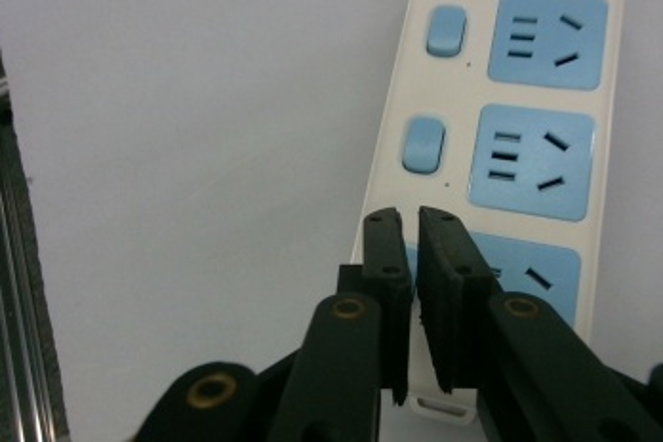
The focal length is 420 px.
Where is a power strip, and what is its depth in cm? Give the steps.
Position in the image: (494, 140)
Edge pixels: (379, 139), (607, 162)
Size in the image = sqrt((607 - 379)**2 + (162 - 139)**2) = 229 px
Actual size ~ 6.9 cm
Depth = focal length * actual size / size in the image = 420 * 6.9 / 229 = 12.7 cm
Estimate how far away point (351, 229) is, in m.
0.16
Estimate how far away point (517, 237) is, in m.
0.12
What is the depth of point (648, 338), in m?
0.13
